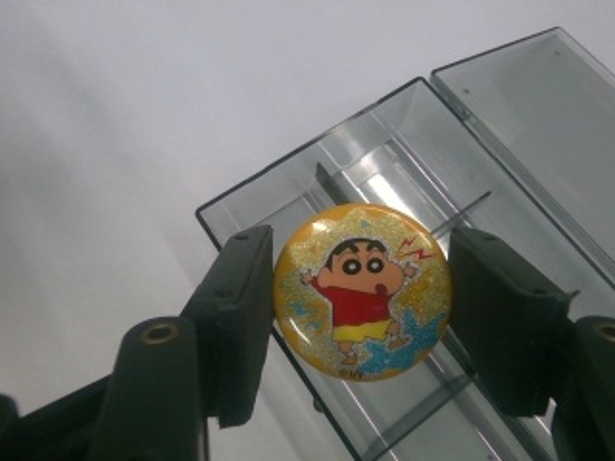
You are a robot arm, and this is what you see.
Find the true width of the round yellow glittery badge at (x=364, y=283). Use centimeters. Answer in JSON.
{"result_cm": 3.6}

